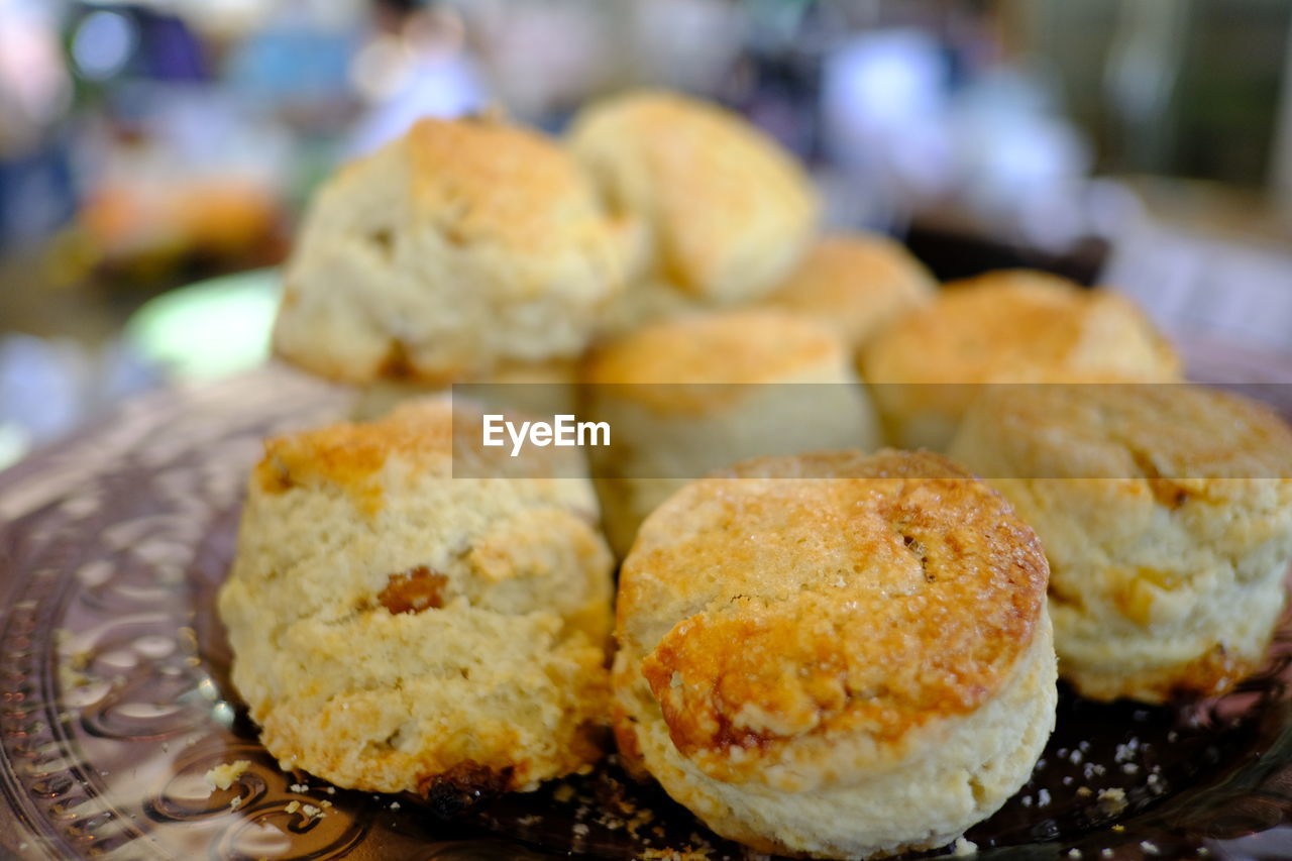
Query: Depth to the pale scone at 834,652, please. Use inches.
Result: It's roughly 7.1 in from the lens.
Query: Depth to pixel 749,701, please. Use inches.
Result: It's roughly 7.0 in from the lens.
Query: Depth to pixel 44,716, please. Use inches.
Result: It's roughly 8.4 in from the lens.
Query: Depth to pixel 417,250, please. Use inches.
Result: It's roughly 9.9 in from the lens.
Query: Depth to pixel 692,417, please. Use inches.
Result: It's roughly 10.1 in from the lens.
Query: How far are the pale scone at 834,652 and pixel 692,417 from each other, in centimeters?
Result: approx 8.5 cm
